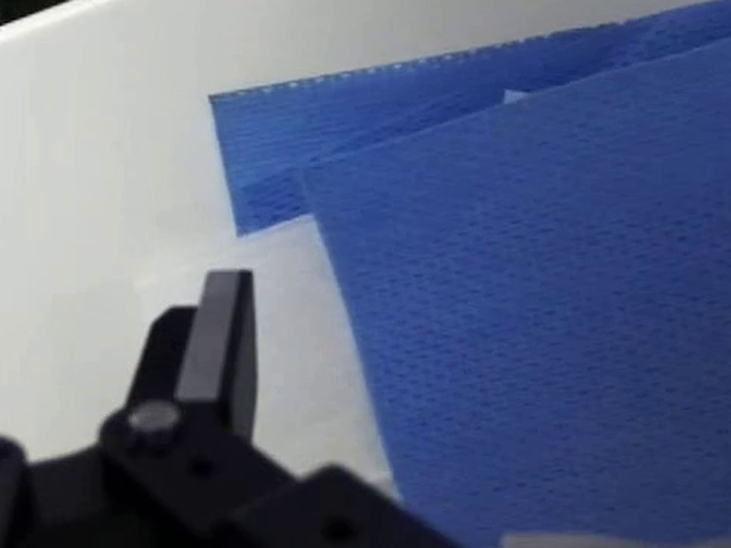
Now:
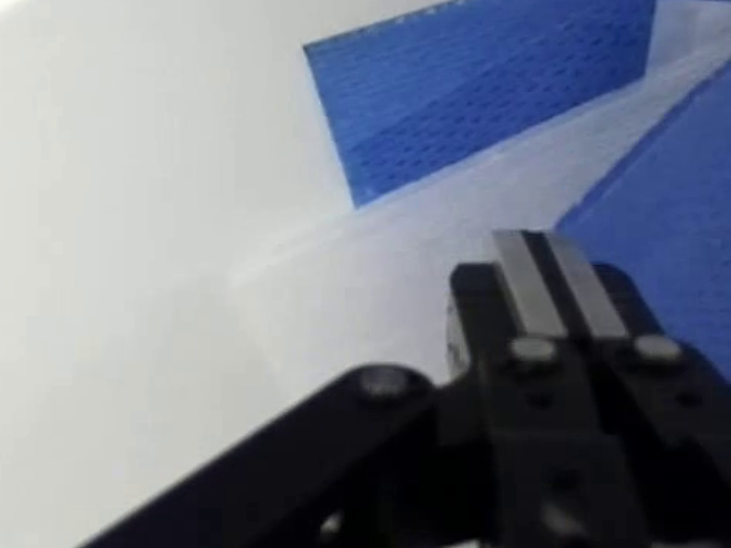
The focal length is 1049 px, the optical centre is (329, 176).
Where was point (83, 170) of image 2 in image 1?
[49, 191]
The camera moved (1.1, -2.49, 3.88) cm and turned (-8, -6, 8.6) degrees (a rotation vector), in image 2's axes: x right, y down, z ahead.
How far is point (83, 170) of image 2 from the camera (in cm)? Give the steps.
In image 1: (49, 191)
Lens distortion: small
Corrected for the turn = (49, 191) rotated by (8, 6, -8.6) degrees = (157, 79)
Disparity in y = 79 - 170 = -91 px
Pixels from centre = 79 - 176 = -97 px
Depth = (focal length * move down - pixels from centre * move ahead) / disparity = (1049 * (-2.49) - (-97) * 3.88) / (-91) = (-2612.01 - (-376.36)) / (-91) = -2235.65 / (-91) = 24.6 cm
